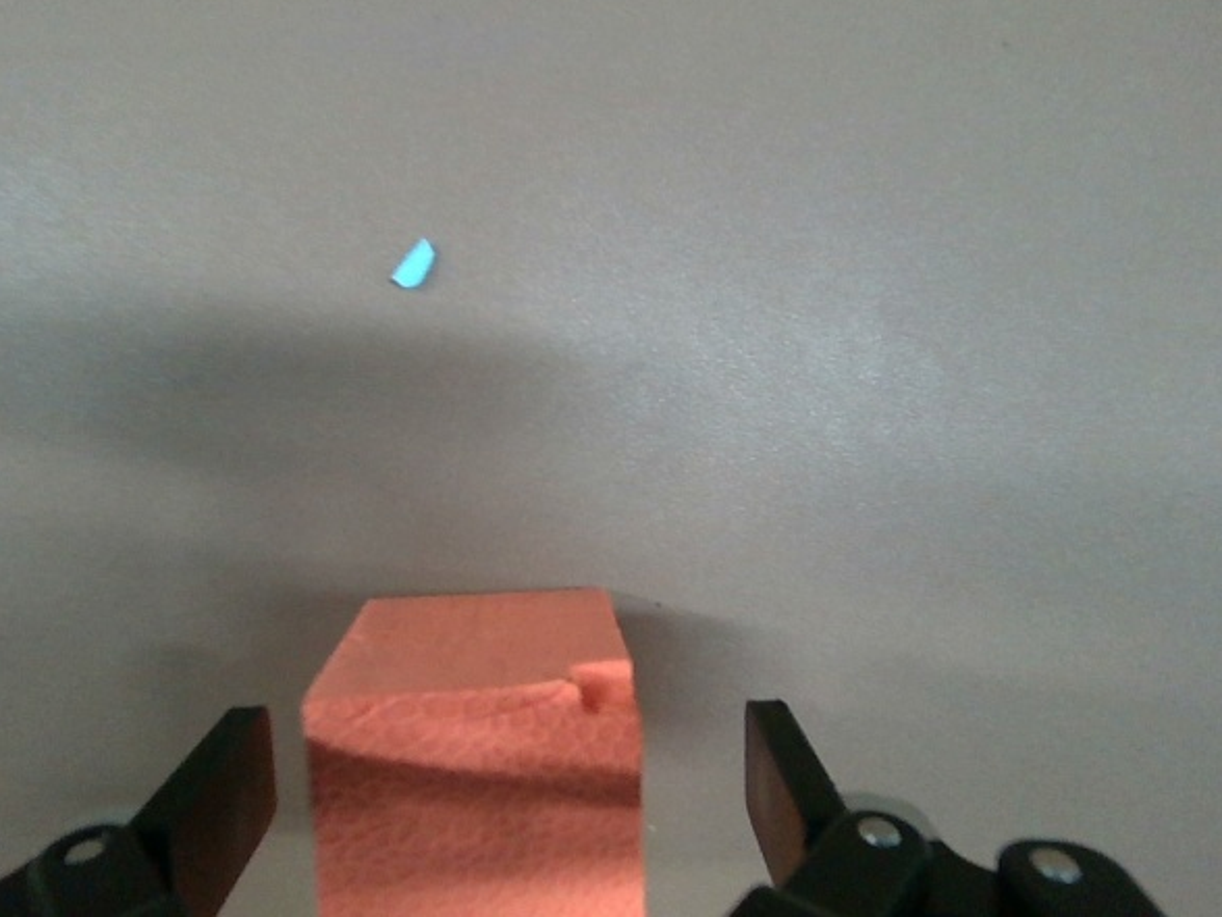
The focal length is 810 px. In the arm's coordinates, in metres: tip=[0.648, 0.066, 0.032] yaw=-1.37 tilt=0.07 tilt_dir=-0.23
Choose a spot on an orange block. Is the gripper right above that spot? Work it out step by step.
Orange block: pixel (472, 762)
Where the gripper would land: (510, 714)
Offset right in the picture ~ -0.006 m
Offset up in the picture ~ -0.001 m
Picture right, in the arm's axes = (cos(yaw), sin(yaw)) = (cos(-1.37), sin(-1.37)) = (0.199, -0.980)
Picture up, in the arm's axes = (-sin(yaw), cos(yaw)) = (0.980, 0.199)
Move = offset right * picture right + offset up * picture up = -0.006 * (0.199, -0.980) + (-0.001) * (0.980, 0.199) = (-0.002, 0.006) m
New position = tip + move = (0.648, 0.066) + (-0.002, 0.006) = (0.646, 0.072) m
Distance to move = sqrt((-0.002)**2 + 0.006**2) = 0.006 m
Lined up (within 0.02 m)? 0.006 < 0.02, so yes
